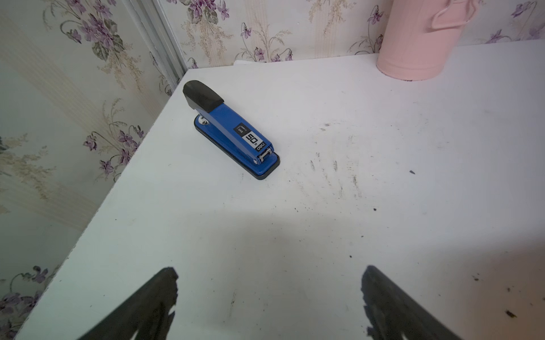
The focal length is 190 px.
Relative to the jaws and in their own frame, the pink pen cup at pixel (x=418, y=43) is nineteen centimetres right, eleven centimetres up and twenty-two centimetres forward.
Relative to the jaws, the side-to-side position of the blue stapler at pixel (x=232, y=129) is four centimetres left.
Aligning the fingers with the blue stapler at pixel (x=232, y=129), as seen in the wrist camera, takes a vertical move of three centimetres up.
